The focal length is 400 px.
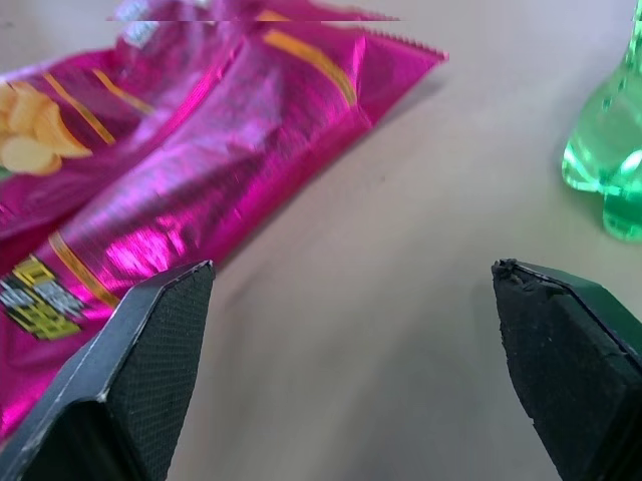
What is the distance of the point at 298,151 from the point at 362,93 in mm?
35

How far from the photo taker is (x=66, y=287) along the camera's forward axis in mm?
111

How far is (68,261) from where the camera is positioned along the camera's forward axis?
113 mm

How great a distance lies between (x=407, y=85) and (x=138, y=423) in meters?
0.14

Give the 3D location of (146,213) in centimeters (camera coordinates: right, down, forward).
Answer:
(-5.1, -0.8, 11.8)

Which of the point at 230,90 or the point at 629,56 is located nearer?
the point at 629,56

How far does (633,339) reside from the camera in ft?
0.20

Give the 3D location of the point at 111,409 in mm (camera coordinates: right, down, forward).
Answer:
(-28, 24, 54)

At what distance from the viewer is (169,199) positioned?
120 millimetres

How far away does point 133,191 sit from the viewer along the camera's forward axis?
0.12 metres

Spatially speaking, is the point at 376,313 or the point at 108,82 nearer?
the point at 376,313

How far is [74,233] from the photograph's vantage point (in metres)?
0.12

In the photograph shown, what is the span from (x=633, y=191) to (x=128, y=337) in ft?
0.44

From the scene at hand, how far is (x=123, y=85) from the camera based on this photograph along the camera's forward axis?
17.1cm

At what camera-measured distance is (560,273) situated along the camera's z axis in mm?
80

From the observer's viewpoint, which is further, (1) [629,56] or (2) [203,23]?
(2) [203,23]

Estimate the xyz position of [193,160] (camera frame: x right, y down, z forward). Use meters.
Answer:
(-0.040, -0.026, 0.128)

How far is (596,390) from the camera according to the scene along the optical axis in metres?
0.06

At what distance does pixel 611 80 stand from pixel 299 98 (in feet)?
0.32

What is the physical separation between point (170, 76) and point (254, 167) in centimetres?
7.4

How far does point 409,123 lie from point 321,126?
0.124ft
